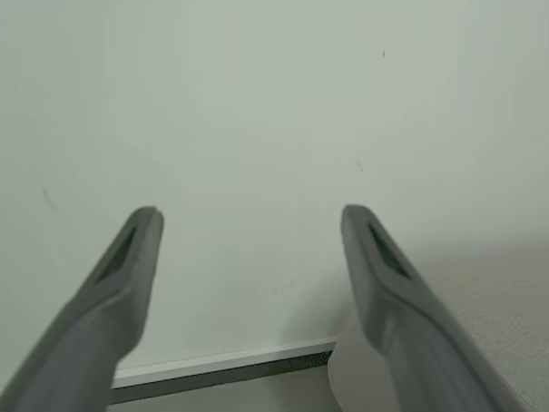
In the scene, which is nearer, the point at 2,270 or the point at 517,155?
the point at 2,270

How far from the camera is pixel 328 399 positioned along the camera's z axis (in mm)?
838

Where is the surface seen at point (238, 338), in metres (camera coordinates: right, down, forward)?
(-0.062, 0.222, 0.754)

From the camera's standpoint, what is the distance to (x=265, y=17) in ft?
1.651

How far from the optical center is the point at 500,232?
925 millimetres

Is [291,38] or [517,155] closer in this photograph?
[291,38]

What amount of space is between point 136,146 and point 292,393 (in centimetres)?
56.2

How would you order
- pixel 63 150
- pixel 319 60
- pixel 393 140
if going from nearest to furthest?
pixel 63 150
pixel 319 60
pixel 393 140

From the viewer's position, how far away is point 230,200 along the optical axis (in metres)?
0.607

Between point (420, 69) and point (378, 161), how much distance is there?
0.146 metres

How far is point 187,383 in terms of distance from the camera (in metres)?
0.752

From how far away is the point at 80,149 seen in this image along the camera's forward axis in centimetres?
48.2

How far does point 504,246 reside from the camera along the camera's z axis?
0.956 m

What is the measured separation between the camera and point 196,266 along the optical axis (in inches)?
25.11

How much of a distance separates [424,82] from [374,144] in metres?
0.114

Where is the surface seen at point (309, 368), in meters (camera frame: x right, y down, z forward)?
(0.068, 0.321, 0.896)

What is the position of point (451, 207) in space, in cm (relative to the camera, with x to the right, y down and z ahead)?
(31.7, 0.2, 82.3)

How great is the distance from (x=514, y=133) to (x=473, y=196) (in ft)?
0.423

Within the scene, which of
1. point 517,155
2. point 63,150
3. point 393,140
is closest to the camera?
point 63,150

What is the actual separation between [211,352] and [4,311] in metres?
0.332

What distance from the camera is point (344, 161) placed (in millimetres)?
661

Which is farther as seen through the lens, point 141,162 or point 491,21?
point 491,21

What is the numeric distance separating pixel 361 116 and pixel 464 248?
41.9cm
